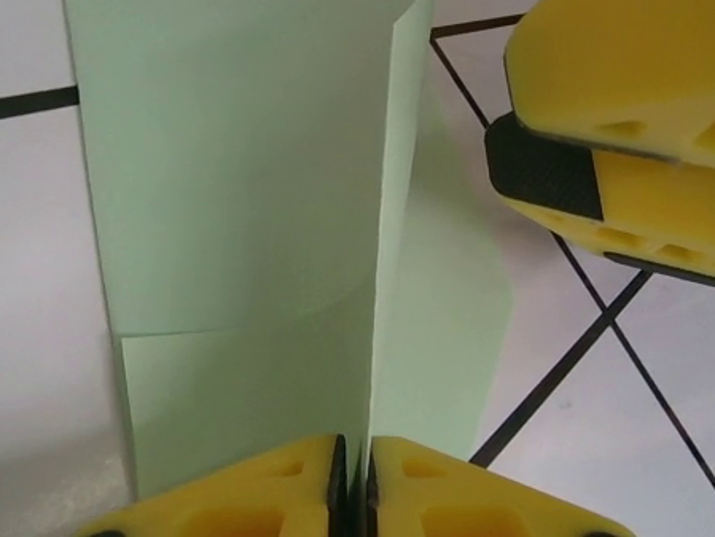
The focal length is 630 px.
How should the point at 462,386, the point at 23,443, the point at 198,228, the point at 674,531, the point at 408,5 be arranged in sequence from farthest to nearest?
the point at 408,5, the point at 674,531, the point at 462,386, the point at 198,228, the point at 23,443

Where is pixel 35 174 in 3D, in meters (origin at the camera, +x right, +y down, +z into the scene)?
(-0.053, -0.015, 0.102)

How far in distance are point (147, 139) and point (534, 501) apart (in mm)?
90

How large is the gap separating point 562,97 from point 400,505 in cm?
5.4

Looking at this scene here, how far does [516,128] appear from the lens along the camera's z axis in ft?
0.40

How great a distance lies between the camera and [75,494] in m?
0.09

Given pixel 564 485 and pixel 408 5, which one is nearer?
pixel 564 485

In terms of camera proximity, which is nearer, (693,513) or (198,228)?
(198,228)

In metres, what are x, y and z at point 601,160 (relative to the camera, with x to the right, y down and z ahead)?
(0.047, -0.021, 0.120)

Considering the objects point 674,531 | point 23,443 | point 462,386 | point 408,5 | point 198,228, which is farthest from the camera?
point 408,5

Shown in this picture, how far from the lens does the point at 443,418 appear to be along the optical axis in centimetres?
13.3

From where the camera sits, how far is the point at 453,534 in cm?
7.3

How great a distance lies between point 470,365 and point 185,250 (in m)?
0.07

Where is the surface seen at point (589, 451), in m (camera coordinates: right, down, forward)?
(0.056, 0.044, 0.156)

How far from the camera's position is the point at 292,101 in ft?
0.46

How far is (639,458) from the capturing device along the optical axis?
16.7cm

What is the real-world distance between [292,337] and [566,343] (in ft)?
0.28

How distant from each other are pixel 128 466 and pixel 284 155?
0.07 metres

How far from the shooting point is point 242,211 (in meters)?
0.12

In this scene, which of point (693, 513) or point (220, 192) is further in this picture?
point (693, 513)

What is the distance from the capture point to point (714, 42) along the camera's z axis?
0.07 meters

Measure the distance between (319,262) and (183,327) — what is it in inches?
1.29

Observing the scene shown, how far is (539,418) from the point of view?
0.15 metres
